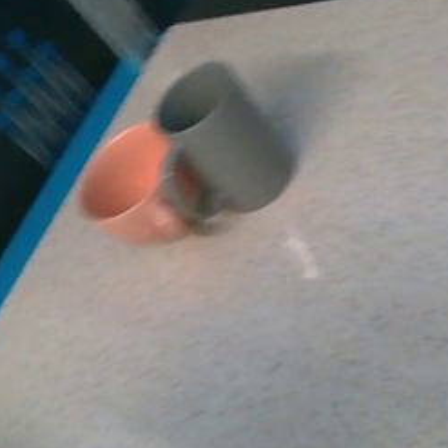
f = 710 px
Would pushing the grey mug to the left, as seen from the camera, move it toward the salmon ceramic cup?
yes
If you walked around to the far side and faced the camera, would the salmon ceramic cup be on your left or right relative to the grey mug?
right
